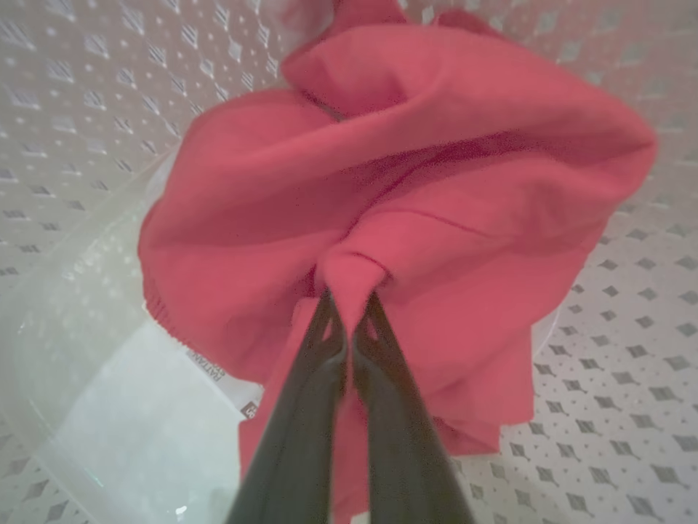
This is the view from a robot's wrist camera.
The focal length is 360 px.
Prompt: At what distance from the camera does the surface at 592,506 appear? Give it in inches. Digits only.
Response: 4.7

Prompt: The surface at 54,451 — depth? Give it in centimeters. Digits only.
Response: 16.8

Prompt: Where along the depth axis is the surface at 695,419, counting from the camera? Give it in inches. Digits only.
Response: 4.3

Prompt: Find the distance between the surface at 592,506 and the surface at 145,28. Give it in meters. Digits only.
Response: 0.212

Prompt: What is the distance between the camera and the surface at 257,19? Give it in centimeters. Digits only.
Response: 11.7

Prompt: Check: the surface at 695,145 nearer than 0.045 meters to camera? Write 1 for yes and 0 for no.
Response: 0

